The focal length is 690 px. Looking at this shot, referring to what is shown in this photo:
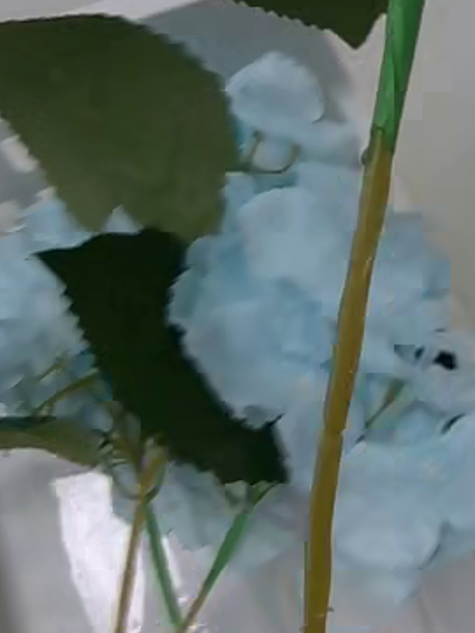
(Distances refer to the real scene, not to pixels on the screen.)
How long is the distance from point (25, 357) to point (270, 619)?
159mm

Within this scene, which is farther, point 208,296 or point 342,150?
point 342,150

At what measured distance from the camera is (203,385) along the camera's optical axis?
0.657 feet

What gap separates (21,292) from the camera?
0.27 m

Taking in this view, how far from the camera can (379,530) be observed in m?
0.21

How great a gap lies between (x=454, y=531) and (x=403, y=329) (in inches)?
2.65

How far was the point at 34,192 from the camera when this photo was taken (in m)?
0.35

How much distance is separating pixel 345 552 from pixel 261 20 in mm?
220

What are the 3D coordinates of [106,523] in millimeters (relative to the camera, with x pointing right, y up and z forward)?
(-62, -98, 330)

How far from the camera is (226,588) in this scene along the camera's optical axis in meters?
0.32

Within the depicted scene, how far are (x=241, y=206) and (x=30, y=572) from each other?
207mm

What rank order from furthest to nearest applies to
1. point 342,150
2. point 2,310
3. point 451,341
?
point 342,150, point 2,310, point 451,341

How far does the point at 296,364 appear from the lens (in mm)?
208

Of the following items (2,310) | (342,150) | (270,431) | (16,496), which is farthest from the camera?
(16,496)

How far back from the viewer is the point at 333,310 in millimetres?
214

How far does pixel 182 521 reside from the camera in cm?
29.4

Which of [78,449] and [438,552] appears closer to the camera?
[438,552]

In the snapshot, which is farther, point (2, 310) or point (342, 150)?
point (342, 150)

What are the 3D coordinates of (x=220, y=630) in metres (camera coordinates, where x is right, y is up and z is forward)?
(-0.008, -0.143, 0.310)

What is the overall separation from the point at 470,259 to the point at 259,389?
0.674 feet

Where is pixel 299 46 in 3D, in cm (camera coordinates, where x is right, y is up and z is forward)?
(2.9, 12.3, 31.8)

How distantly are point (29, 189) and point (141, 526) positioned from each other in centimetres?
17.1

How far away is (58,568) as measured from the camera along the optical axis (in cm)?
32.5
